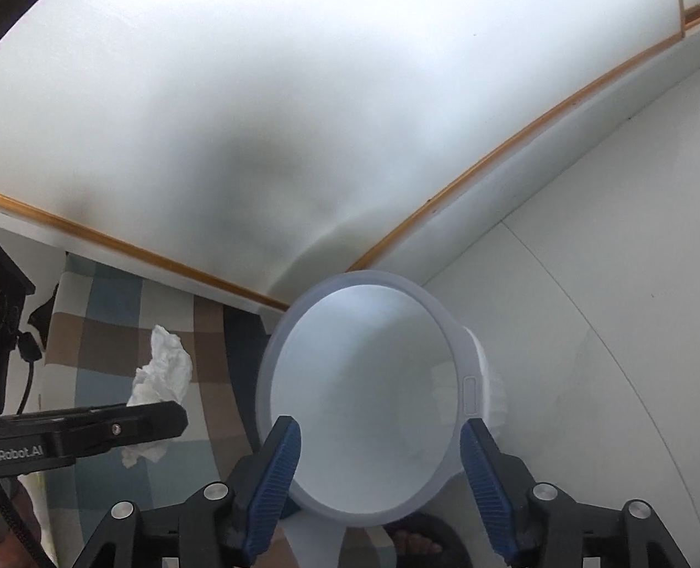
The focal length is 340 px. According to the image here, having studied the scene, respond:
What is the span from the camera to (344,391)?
1.242ft

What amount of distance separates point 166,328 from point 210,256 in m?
0.09

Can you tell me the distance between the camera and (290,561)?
6.04 inches

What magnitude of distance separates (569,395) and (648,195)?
300 millimetres

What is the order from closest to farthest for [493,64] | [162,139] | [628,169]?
[162,139] → [493,64] → [628,169]

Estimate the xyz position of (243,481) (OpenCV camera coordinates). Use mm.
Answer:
(-29, 50, 74)

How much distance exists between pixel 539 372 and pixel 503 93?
1.062ft

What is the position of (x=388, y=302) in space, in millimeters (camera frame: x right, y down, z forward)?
(34, 17, 302)

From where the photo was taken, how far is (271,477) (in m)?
0.08

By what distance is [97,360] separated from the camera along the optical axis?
245 mm

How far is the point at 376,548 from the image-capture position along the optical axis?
0.29 metres

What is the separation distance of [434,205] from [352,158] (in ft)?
0.42

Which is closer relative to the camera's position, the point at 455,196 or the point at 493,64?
the point at 493,64

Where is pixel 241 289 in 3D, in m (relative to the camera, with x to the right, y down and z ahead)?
(-0.120, 0.004, 0.367)

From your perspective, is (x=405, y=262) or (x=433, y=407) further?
(x=405, y=262)

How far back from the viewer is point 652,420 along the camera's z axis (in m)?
0.24

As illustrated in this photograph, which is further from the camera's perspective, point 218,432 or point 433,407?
point 433,407

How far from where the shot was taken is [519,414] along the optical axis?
35.2 cm

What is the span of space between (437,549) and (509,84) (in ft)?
1.76

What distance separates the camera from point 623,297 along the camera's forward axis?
12.36 inches

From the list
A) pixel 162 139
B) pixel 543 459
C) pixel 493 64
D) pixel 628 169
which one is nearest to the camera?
pixel 162 139

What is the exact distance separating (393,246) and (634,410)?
0.35 meters

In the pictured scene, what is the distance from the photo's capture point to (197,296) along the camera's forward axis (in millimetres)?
368
